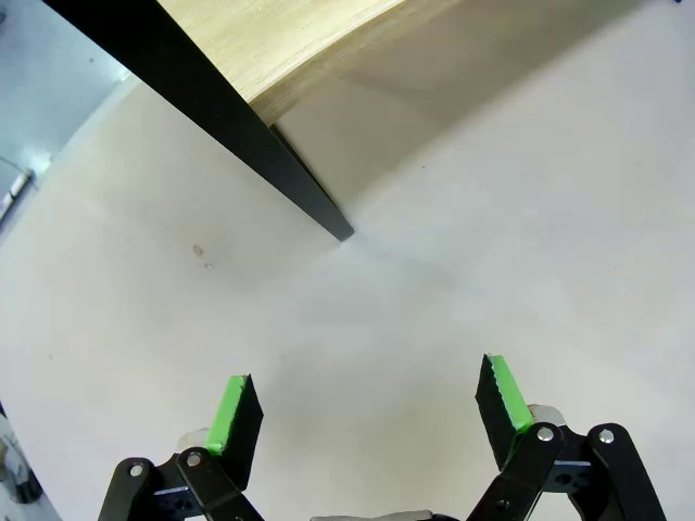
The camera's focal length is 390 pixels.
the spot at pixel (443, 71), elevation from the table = 0.0 centimeters.
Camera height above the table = 24.0 centimeters.
